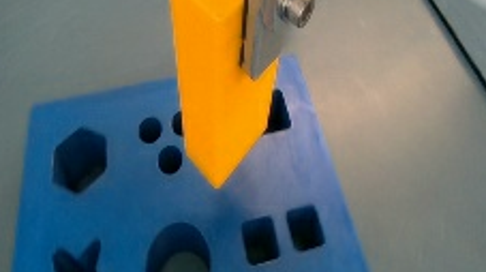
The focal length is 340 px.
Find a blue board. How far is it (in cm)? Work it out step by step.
Location: (112, 195)
Edges: (20, 217), (347, 217)
Size in pixels = 347 − 20 = 327 px
True size ≈ 22.8 cm
Distance from the camera = focal length × true size / size in pixels = 340 × 22.8 / 327 = 23.7 cm
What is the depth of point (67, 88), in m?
0.342
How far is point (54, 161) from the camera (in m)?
0.252
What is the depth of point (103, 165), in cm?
29.6
